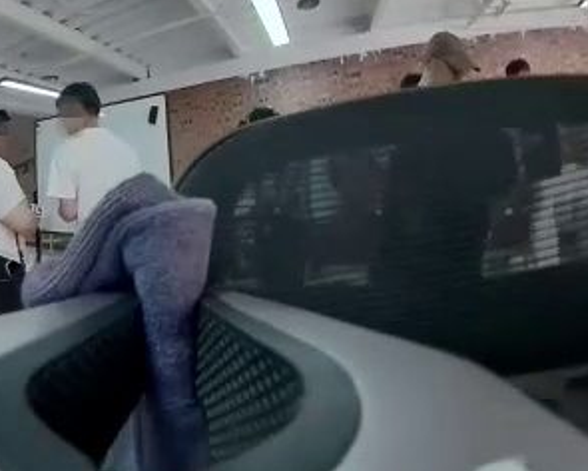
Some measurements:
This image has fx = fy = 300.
Query: How far into the scene is the spot at pixel (86, 282), counting from the camera?
Result: 85 millimetres.
Query: How far into the scene is the fabric at (136, 230), counting from the camera?
Result: 84 millimetres.
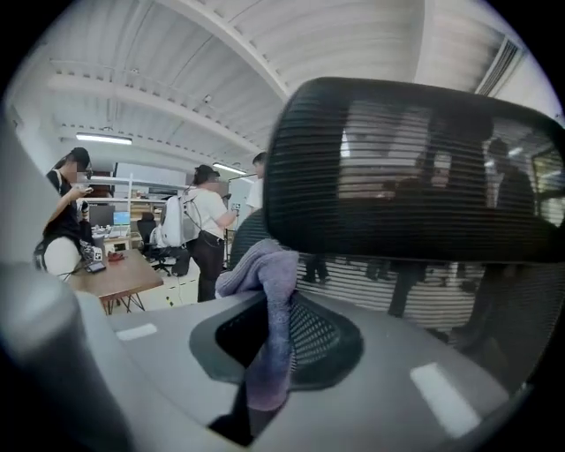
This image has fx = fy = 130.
Query: How far into the scene is the spot at pixel (296, 334), counting from the camera?
Result: 81 millimetres.
Query: How far into the scene is the cloth at (270, 290), counting from the camera?
Result: 87 millimetres.
